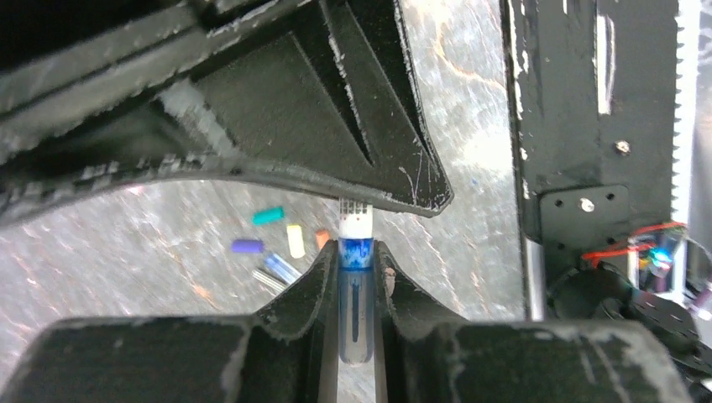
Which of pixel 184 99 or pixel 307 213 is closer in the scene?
pixel 184 99

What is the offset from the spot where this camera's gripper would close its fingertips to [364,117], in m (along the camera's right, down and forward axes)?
(0.003, -0.043, -0.043)

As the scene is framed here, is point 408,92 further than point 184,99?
Yes

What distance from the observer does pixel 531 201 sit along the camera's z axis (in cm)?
31.7

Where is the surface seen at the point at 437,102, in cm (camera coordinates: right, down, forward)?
(6.3, -8.4, 30.5)

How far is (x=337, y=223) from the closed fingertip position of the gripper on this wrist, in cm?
20.1

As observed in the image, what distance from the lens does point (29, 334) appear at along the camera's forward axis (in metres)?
0.452

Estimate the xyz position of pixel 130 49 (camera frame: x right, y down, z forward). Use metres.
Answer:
(-0.039, -0.026, 0.061)

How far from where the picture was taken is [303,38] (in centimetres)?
9.2

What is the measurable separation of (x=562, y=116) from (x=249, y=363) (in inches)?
12.69

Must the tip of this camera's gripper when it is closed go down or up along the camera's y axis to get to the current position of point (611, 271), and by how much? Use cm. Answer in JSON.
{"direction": "down", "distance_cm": 3.5}

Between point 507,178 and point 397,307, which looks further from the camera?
point 507,178

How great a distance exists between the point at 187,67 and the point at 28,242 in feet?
1.615

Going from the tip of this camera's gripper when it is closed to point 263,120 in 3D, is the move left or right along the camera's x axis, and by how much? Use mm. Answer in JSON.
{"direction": "left", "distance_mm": 22}

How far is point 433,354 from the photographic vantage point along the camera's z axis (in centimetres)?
4.1

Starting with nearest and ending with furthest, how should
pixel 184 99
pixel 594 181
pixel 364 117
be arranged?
pixel 184 99
pixel 364 117
pixel 594 181

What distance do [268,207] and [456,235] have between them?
0.596 feet

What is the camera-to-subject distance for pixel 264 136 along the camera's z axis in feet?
0.287

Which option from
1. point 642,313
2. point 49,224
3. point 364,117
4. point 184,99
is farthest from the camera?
point 49,224

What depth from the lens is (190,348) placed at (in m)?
0.032

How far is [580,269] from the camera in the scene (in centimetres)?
29.7

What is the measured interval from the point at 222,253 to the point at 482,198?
265 mm

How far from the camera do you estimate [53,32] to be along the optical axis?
67 mm

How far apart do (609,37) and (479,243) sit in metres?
0.191

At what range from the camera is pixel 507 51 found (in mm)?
287

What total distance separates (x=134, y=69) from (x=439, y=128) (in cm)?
27.4

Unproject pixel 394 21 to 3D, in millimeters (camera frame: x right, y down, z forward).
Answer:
(9, -50, 99)
